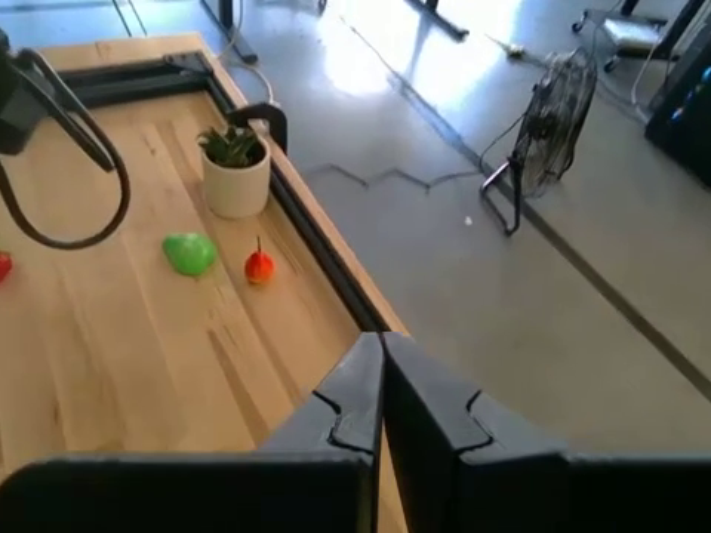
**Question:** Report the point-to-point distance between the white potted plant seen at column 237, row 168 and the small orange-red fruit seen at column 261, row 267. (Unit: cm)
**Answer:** about 12.0 cm

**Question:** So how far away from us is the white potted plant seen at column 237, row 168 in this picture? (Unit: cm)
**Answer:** about 52.9 cm

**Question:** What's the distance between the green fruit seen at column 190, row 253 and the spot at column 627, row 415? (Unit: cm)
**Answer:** about 149.4 cm

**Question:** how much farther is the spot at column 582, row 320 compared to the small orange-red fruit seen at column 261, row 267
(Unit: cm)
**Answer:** about 120.8 cm

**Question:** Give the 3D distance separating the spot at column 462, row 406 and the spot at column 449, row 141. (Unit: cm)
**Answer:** about 233.3 cm

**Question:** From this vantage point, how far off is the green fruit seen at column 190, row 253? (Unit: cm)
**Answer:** about 49.6 cm

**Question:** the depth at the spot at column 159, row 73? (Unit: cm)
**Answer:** about 70.7 cm

